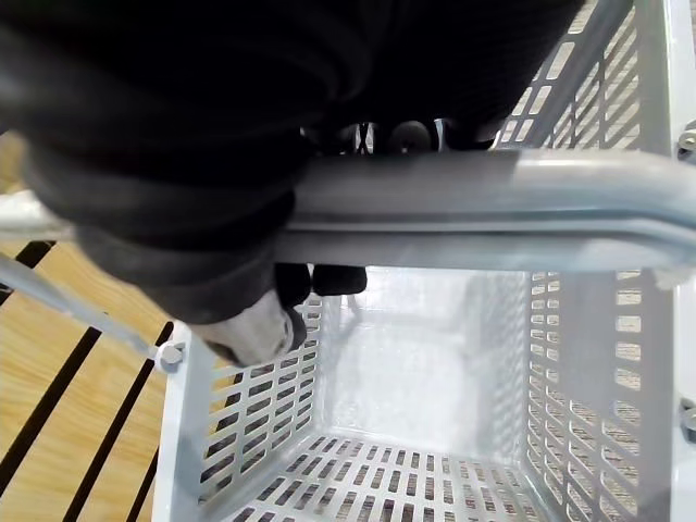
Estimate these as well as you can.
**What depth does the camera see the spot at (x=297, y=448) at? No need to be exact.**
approximately 31 centimeters

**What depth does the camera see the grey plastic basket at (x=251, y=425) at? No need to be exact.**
approximately 26 centimeters

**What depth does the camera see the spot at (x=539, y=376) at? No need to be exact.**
approximately 27 centimeters

